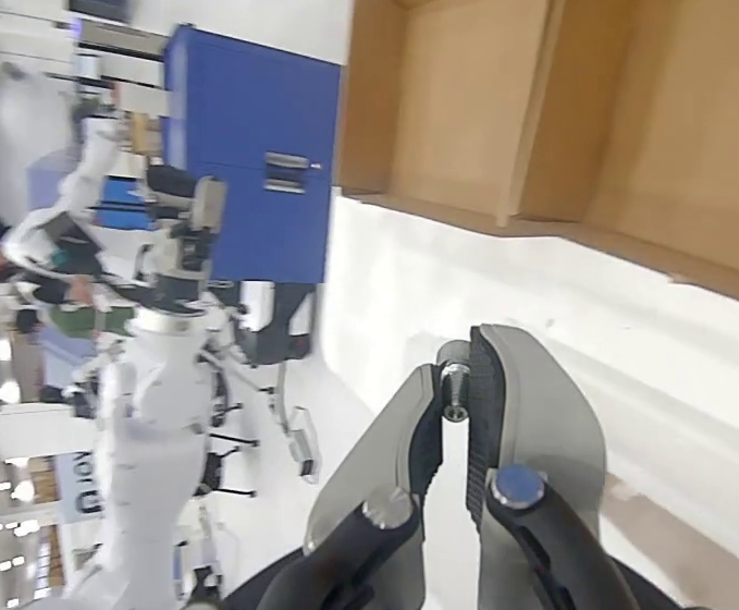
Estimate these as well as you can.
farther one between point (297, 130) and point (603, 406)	Point (297, 130)
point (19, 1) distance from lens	6.04m
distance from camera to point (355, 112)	0.62m
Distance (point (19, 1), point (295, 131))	6.30m
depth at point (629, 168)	0.34m
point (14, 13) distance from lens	6.07m
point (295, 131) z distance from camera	1.55m
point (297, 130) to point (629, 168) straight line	1.33m
